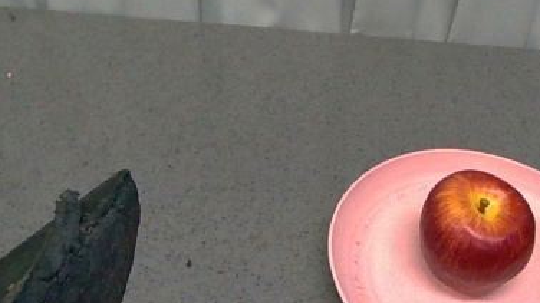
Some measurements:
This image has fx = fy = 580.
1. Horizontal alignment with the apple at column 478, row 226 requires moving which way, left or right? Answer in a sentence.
The apple at column 478, row 226 is positioned to the gripper's right.
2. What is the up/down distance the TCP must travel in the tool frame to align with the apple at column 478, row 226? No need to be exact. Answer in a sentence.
Seen from the wrist camera, the apple at column 478, row 226 sits off the gripper axis vertically, at 20 cm down.
